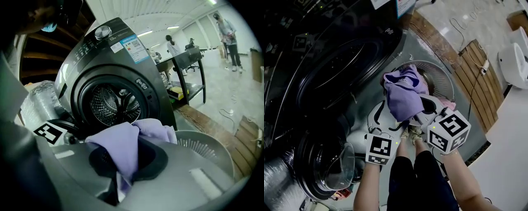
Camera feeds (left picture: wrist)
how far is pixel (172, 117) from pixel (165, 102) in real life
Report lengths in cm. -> 11.8cm
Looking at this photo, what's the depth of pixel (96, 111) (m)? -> 0.423m
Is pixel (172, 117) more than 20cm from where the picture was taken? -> yep
